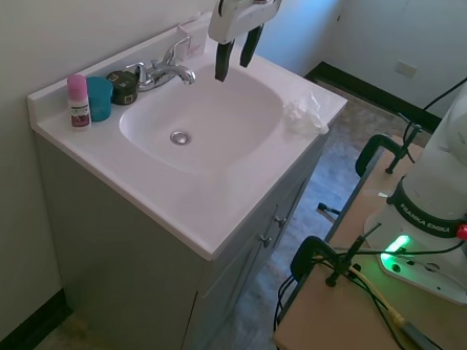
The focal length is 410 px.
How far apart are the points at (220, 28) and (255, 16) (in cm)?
9.8
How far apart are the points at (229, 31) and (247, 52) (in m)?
0.155
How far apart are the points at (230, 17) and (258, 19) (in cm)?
11.3
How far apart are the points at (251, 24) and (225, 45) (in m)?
0.063
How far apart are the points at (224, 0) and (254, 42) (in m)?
0.181
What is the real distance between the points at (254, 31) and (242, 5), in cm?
13.0
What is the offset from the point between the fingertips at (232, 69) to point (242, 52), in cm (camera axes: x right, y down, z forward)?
2.3, -3.7, 1.5
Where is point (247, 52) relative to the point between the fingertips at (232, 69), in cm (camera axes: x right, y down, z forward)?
3.1, -3.6, 0.9
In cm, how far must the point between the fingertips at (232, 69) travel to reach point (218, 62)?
6.3
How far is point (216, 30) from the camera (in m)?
0.684
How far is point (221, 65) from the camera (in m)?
0.769
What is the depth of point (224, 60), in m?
0.758
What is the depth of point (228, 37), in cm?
69.3
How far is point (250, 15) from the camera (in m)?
0.720
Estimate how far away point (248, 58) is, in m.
0.838
